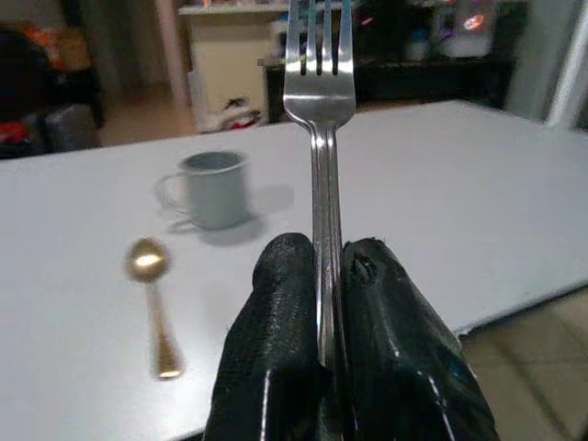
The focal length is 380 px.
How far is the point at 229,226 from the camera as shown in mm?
429

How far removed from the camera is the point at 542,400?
919 mm

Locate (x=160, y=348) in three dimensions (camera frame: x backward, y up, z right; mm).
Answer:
(-283, -95, -102)

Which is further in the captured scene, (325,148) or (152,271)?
(152,271)

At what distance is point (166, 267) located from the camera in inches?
14.30

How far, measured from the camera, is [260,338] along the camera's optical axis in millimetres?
60

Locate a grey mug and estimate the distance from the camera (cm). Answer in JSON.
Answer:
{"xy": [209, 188], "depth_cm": 39.3}

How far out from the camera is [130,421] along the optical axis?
0.766 feet

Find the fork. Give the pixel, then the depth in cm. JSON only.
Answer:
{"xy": [320, 109], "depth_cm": 12.5}

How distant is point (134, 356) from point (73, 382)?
0.041 meters

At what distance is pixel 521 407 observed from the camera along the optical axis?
89.0 cm

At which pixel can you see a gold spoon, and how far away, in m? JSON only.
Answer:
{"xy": [151, 277], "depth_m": 0.346}

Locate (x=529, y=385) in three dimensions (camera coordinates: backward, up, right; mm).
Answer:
(-958, -417, 599)

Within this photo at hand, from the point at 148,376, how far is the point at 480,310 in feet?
0.860

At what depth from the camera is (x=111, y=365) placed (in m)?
0.273

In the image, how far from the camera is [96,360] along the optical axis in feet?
0.908

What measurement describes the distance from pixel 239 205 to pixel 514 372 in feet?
3.141

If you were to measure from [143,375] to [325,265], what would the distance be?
9.10 inches

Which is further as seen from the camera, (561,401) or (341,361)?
(561,401)

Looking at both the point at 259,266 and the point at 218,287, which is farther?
the point at 218,287
